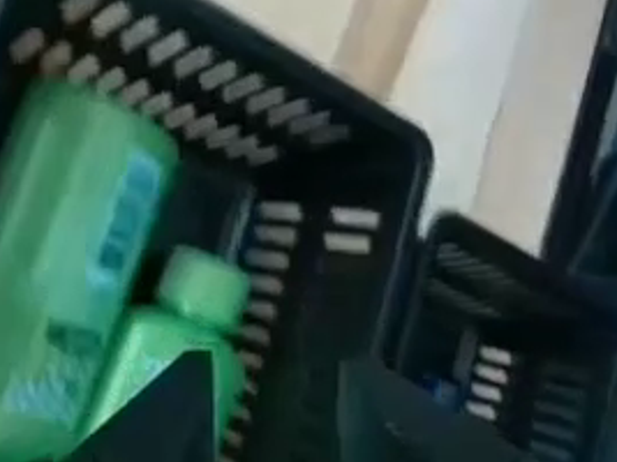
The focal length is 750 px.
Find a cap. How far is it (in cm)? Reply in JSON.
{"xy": [204, 285], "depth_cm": 18.2}
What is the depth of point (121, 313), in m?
0.174
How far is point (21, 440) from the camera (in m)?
0.154
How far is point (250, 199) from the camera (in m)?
0.211
